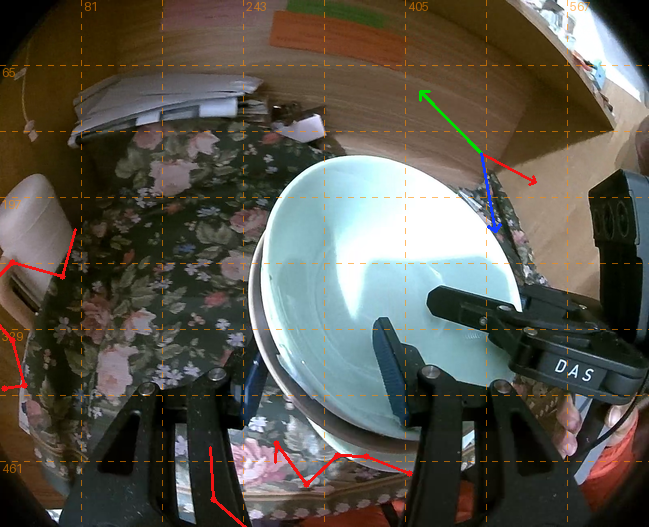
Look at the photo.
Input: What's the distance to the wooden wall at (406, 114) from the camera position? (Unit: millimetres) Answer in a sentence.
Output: The image puts the wooden wall at (406, 114) at a depth of 372 mm.
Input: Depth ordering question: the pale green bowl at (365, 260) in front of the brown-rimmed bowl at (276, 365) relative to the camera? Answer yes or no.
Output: no
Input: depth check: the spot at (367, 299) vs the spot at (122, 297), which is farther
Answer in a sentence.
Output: From the camera's viewpoint, the farther of the spot at (367, 299) and the spot at (122, 297) is the spot at (122, 297).
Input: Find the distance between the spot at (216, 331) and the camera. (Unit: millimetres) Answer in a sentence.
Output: The estimated depth of the spot at (216, 331) from the camera is 197 mm.
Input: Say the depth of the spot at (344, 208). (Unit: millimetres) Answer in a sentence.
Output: Looking through the camera, the spot at (344, 208) is about 144 mm away.
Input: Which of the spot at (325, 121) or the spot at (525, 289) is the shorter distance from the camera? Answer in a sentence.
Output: Of the spot at (525, 289) and the spot at (325, 121), the one nearer the lens is the spot at (525, 289).
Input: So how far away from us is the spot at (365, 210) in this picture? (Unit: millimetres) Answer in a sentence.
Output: From the look of it, the spot at (365, 210) is 151 mm from the camera.
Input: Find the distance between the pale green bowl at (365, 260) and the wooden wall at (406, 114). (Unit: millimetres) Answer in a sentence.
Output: The pale green bowl at (365, 260) and the wooden wall at (406, 114) sit about 363 mm from each other.
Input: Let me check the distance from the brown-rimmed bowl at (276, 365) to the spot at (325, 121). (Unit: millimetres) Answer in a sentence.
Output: The actual distance between the brown-rimmed bowl at (276, 365) and the spot at (325, 121) is close to 401 mm.
